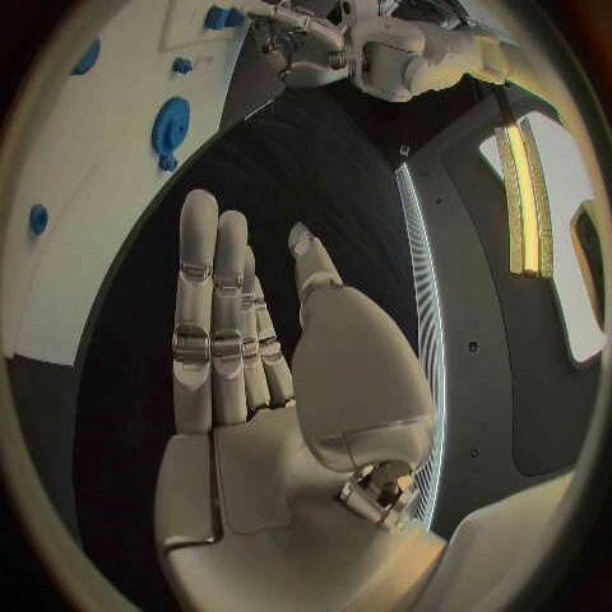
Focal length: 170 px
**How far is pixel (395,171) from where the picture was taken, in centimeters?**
about 188.9 cm

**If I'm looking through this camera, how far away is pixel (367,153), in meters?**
about 1.351 m

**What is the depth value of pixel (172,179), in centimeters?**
about 19.9 cm

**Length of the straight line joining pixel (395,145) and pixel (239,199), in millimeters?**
about 2276 mm

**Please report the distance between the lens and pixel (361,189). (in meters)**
about 1.047 m

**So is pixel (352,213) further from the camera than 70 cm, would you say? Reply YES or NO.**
YES

